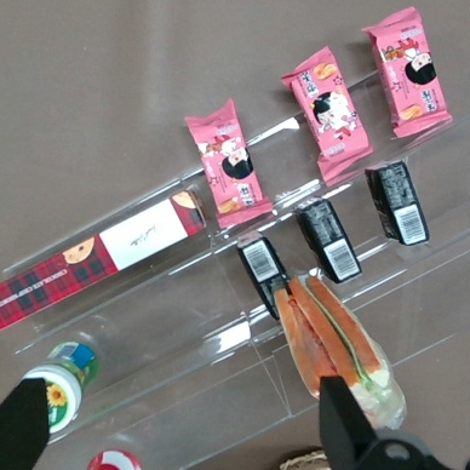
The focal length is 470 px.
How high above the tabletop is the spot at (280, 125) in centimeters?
0.0
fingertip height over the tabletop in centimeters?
39.2
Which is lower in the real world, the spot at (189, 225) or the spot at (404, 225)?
spot at (189, 225)
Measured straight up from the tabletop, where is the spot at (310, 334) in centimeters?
20.9
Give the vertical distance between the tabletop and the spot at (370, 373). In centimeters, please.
25.9
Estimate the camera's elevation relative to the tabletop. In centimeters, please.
54.2
